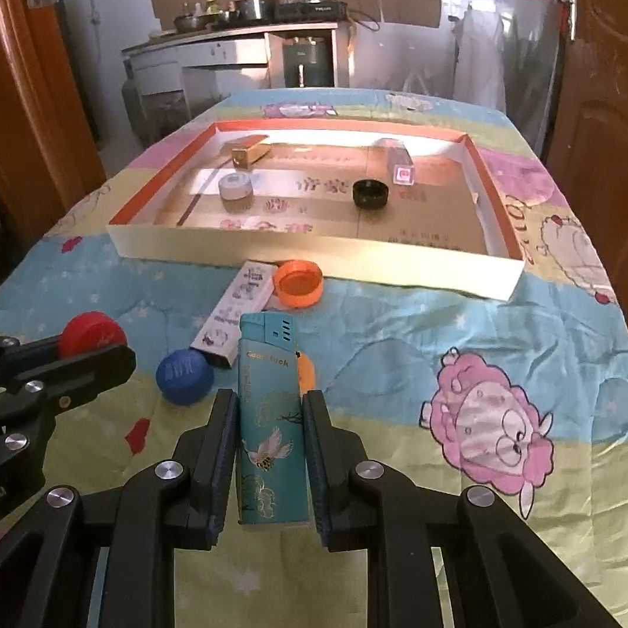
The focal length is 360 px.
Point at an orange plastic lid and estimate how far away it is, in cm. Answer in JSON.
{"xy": [297, 281], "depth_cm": 22.7}
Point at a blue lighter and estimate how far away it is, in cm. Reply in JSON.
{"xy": [271, 459], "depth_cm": 10.7}
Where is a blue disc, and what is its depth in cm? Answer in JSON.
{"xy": [183, 377], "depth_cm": 18.1}
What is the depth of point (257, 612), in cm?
10.9
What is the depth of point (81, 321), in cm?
13.4
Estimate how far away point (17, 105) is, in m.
0.259
